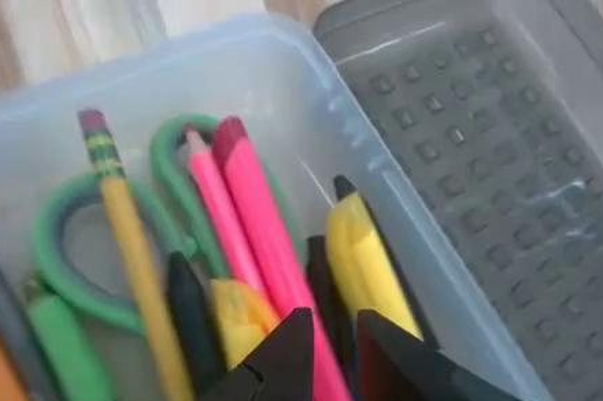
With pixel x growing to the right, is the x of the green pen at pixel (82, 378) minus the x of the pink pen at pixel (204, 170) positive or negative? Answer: negative
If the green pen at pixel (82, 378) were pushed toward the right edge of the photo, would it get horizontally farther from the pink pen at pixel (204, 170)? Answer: no
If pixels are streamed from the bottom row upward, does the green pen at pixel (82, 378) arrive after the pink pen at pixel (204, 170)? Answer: no
